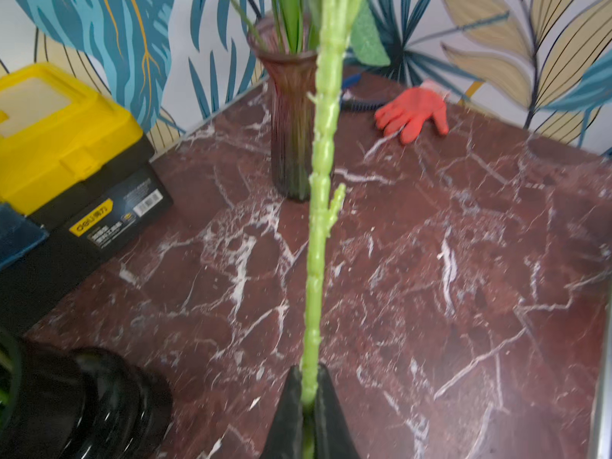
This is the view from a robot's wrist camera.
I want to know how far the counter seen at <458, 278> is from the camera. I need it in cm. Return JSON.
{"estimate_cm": 35.4}

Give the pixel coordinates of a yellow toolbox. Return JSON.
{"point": [31, 134]}

